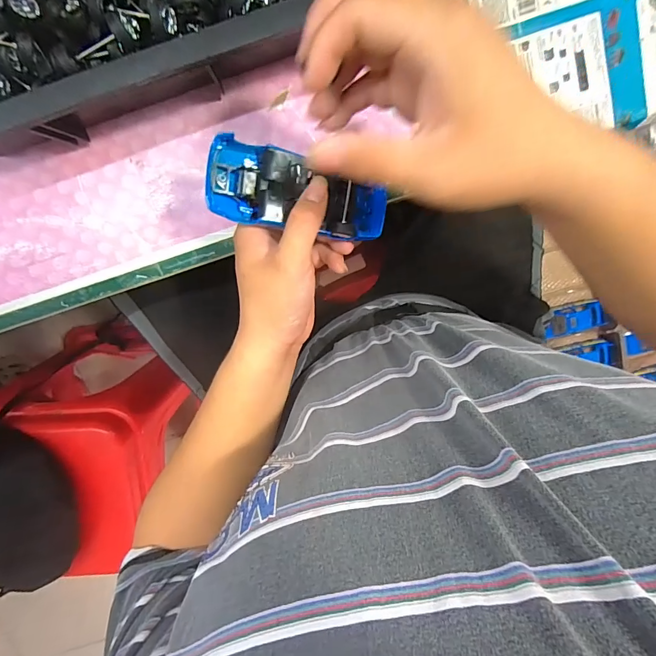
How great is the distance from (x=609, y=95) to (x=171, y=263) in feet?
1.434

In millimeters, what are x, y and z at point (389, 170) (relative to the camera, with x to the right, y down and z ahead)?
(30, -77, 193)

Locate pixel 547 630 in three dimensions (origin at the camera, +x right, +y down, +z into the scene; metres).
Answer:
(0.079, 0.109, 0.142)

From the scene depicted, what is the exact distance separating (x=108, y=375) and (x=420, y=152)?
48.94 inches

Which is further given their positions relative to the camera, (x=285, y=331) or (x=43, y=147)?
(x=43, y=147)

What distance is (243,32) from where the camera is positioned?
0.261 meters

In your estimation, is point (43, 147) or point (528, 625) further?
point (43, 147)

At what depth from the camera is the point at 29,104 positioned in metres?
0.264

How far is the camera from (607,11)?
0.354 m

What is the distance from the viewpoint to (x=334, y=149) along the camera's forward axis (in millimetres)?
194

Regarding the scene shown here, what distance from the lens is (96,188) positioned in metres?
0.358

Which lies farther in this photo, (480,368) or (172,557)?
(172,557)

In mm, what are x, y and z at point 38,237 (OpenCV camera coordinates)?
(-267, -84, 363)

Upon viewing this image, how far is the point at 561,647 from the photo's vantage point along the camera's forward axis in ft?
0.448

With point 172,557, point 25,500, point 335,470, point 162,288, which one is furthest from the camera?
point 25,500

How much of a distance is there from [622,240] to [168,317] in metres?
0.465

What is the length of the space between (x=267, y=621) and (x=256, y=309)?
18.1 centimetres

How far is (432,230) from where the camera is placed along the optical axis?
0.503 m

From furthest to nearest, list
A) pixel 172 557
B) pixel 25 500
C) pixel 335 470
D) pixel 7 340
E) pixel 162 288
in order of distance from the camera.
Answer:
pixel 7 340
pixel 25 500
pixel 162 288
pixel 172 557
pixel 335 470

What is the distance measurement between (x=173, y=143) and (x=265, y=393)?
0.779ft

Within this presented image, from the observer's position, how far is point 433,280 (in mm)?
498

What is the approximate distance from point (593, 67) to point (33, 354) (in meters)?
1.402

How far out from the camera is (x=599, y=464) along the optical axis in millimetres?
179
